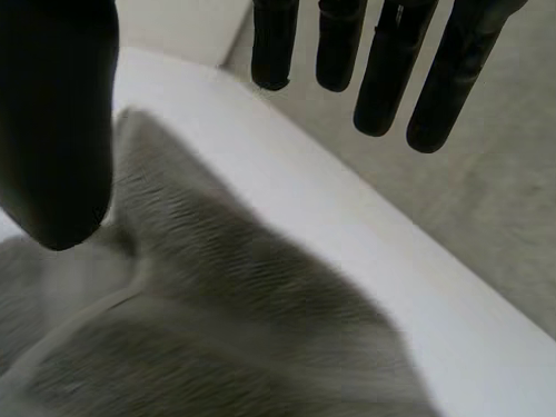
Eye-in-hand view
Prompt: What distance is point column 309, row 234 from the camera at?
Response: 525 mm.

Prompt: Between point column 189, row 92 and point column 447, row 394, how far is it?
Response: 575 mm.

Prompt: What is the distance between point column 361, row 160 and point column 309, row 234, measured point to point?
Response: 318 mm.

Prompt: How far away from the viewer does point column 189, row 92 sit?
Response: 727 mm.

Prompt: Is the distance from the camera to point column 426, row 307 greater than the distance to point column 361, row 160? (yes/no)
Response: No.

